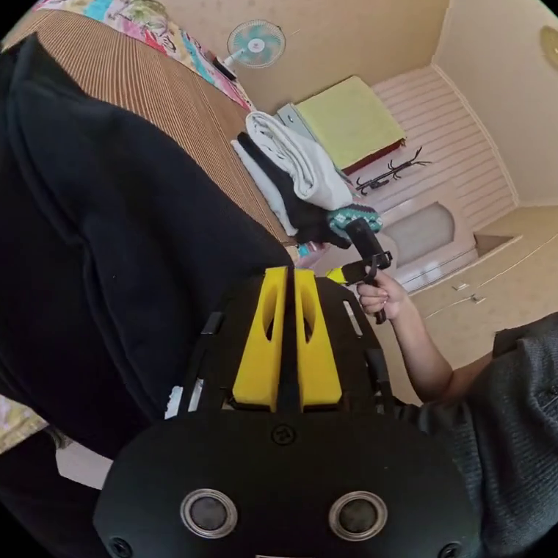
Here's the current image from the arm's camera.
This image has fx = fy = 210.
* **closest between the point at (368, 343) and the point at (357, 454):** the point at (357, 454)
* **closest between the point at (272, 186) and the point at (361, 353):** the point at (361, 353)
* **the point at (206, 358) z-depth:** 0.074m
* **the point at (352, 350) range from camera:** 0.075m
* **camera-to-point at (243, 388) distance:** 0.064m
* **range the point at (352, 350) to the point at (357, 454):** 0.040m
